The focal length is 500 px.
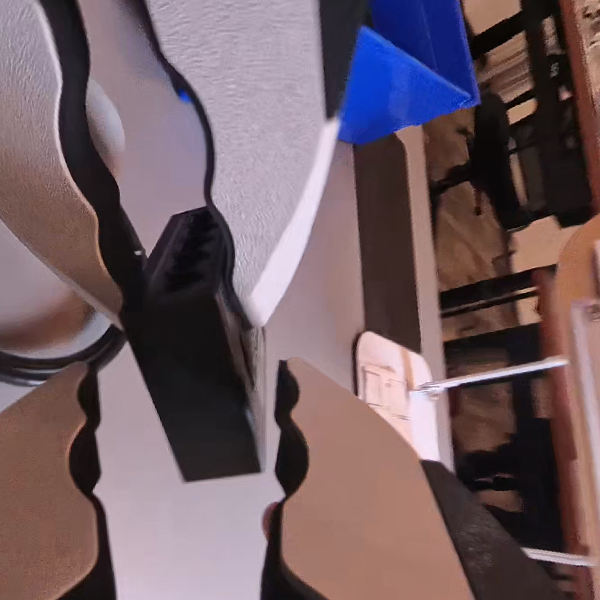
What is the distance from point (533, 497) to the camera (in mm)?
1576

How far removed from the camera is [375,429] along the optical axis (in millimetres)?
102

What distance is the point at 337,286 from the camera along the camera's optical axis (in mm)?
445

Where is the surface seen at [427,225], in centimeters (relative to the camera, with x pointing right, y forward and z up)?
(14.0, 68.5, 7.9)

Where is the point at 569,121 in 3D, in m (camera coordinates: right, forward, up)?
(0.777, 1.902, 0.505)

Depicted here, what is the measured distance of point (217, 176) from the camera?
0.10 meters

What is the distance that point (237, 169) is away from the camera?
10.4 cm

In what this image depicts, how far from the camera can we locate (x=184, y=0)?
89 mm

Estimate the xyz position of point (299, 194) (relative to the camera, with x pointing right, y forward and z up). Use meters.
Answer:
(-0.002, 0.109, 0.020)

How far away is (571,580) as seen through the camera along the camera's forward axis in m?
1.41

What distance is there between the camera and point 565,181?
5.867 ft

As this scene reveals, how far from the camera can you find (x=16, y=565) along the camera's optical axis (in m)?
0.06

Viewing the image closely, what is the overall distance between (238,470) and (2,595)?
0.248 feet
